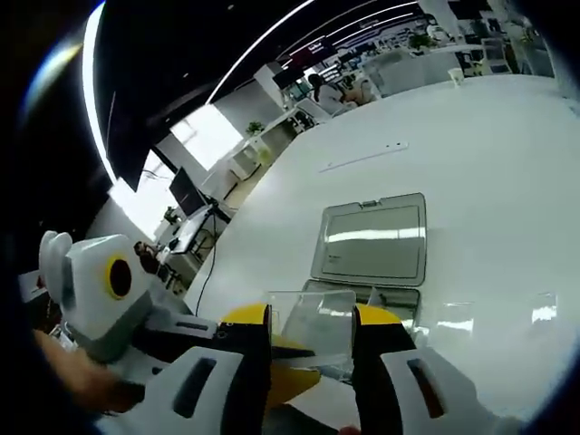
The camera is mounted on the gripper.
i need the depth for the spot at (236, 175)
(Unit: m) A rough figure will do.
4.7
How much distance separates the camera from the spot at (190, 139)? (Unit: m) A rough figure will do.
3.8
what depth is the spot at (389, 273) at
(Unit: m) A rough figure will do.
0.2
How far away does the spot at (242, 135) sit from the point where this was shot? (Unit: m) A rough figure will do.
4.7
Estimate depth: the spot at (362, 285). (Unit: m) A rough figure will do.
0.2
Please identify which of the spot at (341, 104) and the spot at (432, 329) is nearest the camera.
spot at (432, 329)
